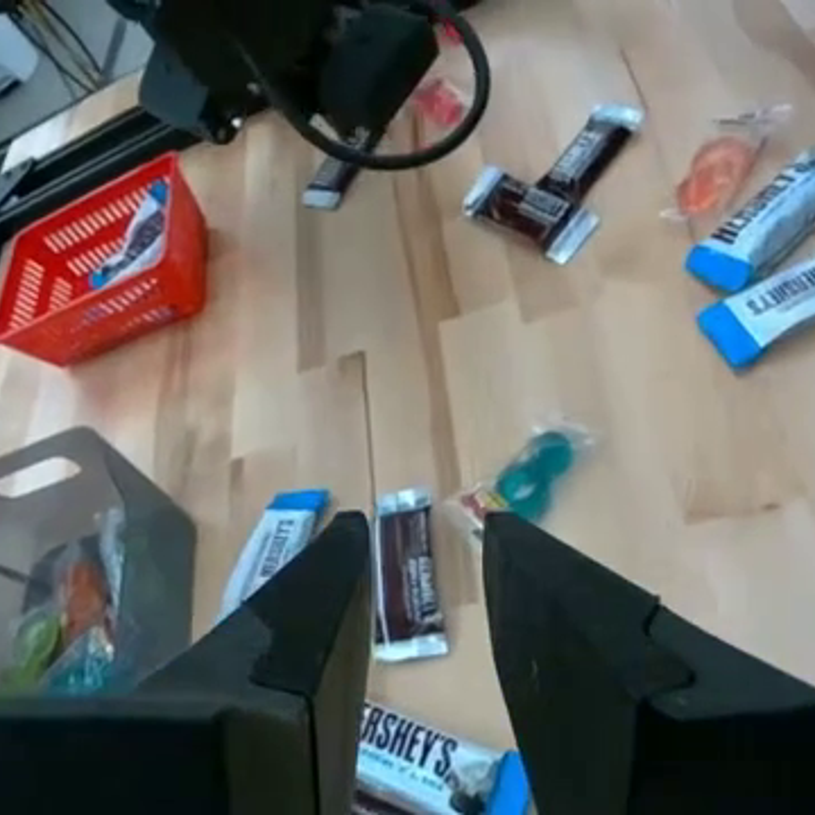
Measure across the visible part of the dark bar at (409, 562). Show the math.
Real size ≈ 7.5 cm
Edges: (408, 489), (412, 659)
Apparent size = sqrt((412 - 408)^2 + (659 - 489)^2) = 170 px
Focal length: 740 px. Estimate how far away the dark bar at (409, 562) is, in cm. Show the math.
Depth = focal length * real size / apparent size = 740 * 7.5 / 170 = 32.6 cm
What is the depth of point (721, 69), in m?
0.39
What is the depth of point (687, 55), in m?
0.41
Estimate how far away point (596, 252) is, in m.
0.37
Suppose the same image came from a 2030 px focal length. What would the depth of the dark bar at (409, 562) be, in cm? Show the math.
Depth = focal length * real size / apparent size = 2030 * 7.5 / 170 = 89.6 cm
